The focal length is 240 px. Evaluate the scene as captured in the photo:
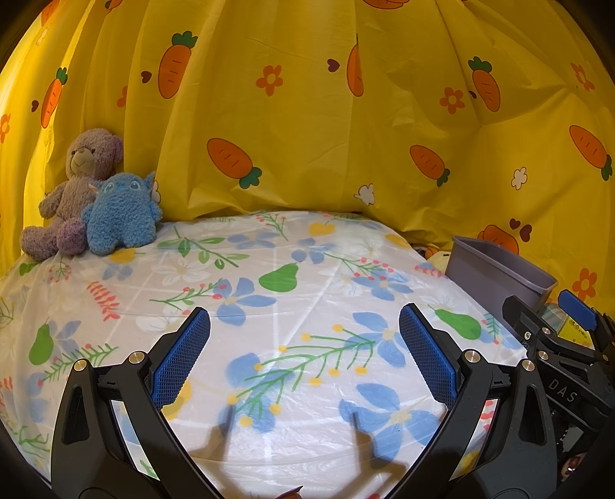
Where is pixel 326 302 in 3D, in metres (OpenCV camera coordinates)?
(0.030, 0.081, 0.320)

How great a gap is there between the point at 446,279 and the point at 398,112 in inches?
18.33

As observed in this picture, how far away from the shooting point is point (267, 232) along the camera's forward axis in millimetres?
513

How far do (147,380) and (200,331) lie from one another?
1.59 inches

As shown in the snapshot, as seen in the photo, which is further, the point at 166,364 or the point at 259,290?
the point at 259,290

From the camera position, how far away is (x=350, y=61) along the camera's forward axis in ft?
1.246

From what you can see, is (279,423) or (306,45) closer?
(279,423)

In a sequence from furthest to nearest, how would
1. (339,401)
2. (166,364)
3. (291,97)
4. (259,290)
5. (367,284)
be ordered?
(291,97), (367,284), (259,290), (339,401), (166,364)

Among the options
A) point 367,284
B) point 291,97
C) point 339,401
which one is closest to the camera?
point 339,401

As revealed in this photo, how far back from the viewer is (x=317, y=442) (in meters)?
0.142

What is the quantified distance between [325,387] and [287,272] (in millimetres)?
215

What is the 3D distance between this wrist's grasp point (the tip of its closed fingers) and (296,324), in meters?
0.159

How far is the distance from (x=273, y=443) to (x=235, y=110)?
2.010ft

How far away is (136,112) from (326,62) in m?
0.445

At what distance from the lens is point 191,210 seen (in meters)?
0.484

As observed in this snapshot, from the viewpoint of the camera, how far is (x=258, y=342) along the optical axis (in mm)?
244

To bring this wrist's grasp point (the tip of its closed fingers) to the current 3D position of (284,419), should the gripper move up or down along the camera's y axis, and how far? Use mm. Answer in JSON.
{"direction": "down", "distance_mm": 115}

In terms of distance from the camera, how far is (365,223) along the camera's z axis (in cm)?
56.7

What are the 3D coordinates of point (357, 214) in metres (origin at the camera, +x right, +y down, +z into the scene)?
(0.143, -0.081, 0.619)

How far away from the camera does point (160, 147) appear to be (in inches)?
18.18

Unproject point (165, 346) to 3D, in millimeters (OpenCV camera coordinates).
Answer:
(-53, 39, 72)

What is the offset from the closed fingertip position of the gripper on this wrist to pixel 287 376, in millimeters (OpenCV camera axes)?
(-17, 95, 73)

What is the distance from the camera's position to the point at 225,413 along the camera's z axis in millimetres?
157

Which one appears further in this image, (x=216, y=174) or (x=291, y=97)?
(x=216, y=174)

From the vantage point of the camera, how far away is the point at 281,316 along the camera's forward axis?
287 mm

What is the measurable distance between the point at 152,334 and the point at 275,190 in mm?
450

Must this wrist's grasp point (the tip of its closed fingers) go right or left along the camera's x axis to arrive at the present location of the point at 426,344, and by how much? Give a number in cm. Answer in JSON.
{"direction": "right", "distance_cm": 4.9}
